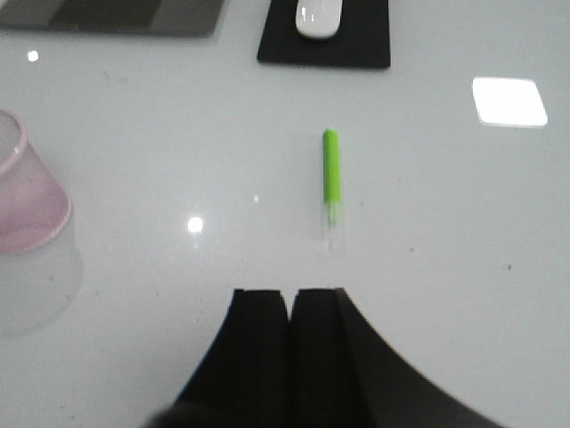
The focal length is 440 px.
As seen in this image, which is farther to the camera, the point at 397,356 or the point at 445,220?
the point at 445,220

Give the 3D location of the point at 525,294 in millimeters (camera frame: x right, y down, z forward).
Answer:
(197, 74, 358)

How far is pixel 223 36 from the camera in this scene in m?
0.57

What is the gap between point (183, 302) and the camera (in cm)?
35.9

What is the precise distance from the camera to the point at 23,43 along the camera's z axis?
56.2cm

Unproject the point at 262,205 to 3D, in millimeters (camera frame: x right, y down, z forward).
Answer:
(-19, 2, 413)

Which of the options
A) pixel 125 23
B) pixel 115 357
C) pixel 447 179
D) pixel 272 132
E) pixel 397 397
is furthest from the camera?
pixel 125 23

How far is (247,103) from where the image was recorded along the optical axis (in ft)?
1.62

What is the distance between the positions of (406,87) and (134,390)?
0.41 metres

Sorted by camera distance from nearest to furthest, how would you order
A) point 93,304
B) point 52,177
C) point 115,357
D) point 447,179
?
point 115,357
point 93,304
point 52,177
point 447,179

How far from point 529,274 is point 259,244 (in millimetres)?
228

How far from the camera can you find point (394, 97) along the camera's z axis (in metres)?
0.49

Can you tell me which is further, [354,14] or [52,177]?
[354,14]

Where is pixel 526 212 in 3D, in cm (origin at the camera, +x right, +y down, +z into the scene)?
(22.4, 0.8, 40.5)

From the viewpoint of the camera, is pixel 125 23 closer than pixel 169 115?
No

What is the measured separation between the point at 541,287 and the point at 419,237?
103mm

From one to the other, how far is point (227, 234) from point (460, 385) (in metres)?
0.22

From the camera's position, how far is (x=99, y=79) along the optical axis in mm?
518

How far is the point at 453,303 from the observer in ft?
1.16

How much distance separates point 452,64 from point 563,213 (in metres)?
0.22

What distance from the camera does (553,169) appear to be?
43.2 cm

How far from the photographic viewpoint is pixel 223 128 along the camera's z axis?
471 millimetres

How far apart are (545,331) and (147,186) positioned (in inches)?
14.30
